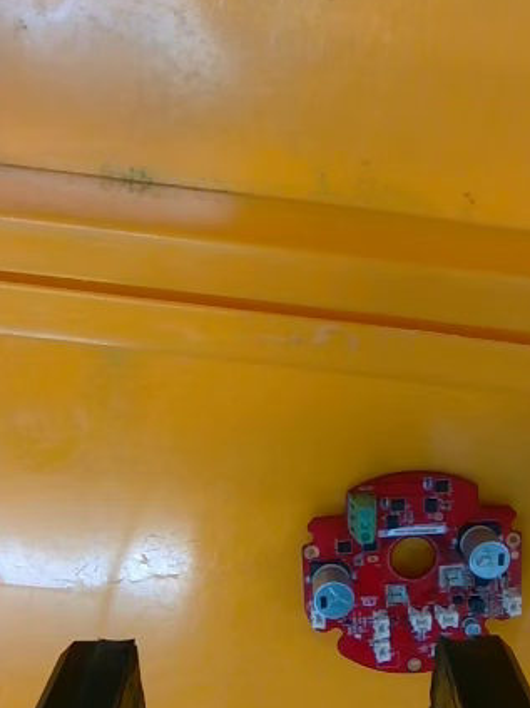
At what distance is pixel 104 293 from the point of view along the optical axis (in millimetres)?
178

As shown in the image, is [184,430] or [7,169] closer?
[7,169]

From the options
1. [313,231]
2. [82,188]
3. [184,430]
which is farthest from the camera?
[184,430]

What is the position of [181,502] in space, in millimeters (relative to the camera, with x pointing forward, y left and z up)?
(272, 34, -61)

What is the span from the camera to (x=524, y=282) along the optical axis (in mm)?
174

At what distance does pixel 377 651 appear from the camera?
0.281m

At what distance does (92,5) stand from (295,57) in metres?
0.067

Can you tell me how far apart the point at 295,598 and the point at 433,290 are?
0.172 metres

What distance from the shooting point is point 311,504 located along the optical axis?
0.895ft

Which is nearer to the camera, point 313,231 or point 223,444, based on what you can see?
point 313,231

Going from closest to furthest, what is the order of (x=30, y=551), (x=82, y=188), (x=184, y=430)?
(x=82, y=188)
(x=184, y=430)
(x=30, y=551)

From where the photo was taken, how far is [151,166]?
0.744ft

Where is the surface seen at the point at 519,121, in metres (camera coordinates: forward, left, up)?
(0.220, -0.087, 0.080)

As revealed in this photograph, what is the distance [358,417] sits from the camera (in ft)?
0.849

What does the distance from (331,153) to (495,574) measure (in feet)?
0.576

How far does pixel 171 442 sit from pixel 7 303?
102 mm

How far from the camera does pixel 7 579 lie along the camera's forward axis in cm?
28.6

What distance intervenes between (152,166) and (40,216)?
2.55 inches

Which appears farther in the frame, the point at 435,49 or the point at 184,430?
the point at 184,430

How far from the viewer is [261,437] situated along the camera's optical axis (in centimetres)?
26.2

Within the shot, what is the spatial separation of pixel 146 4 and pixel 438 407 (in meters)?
0.177

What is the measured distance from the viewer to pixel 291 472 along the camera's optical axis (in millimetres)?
268

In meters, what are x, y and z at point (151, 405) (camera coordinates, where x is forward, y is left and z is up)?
(0.257, 0.044, -0.020)
